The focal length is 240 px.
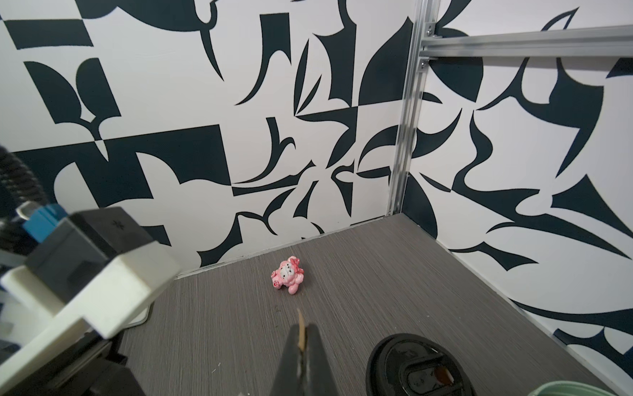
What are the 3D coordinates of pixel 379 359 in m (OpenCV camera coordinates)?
(0.056, 0.135, 0.219)

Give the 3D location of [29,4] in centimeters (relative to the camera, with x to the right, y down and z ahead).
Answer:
(-40.9, -25.8, 32.4)

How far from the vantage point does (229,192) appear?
56.6 cm

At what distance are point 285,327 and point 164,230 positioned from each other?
0.351 m

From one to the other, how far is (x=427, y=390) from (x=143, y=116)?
0.554 meters

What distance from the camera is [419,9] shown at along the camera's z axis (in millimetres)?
534

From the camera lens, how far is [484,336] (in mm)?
422

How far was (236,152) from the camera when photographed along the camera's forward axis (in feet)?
1.741

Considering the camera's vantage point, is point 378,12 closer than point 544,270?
No

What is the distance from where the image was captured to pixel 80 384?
4.61 inches

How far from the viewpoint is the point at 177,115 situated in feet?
1.493

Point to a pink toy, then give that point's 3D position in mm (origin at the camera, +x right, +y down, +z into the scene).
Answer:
[288, 275], at (-60, 147, 489)

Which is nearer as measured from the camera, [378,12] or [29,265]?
[29,265]

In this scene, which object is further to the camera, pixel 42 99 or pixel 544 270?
pixel 544 270

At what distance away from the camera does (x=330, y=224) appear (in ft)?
2.401

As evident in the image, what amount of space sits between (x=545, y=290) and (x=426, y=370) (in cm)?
39.0

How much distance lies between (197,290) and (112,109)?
36.0 centimetres

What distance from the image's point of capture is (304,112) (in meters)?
0.547
